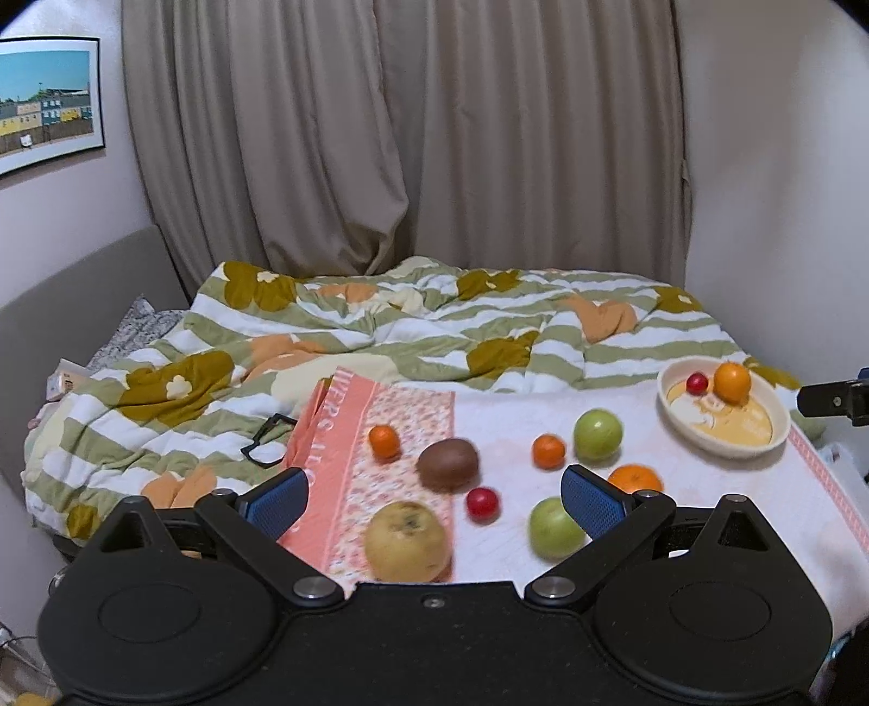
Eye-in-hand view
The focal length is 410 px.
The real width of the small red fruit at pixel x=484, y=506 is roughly 1.2 in.
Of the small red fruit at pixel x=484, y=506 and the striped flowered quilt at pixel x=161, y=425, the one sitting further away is the striped flowered quilt.
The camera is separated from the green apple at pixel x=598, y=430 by 15.5 in.
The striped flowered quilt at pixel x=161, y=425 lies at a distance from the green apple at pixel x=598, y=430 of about 35.3 in.
